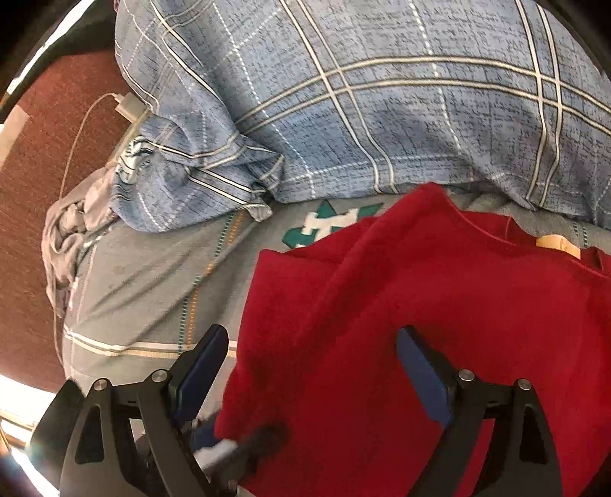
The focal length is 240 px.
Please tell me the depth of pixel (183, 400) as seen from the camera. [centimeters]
6.1 centimeters.
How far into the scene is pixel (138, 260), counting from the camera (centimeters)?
21.1 centimeters.
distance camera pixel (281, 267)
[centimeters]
16.6 centimeters.
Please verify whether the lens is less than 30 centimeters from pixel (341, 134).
Yes.
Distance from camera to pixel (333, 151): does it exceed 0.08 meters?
Yes.
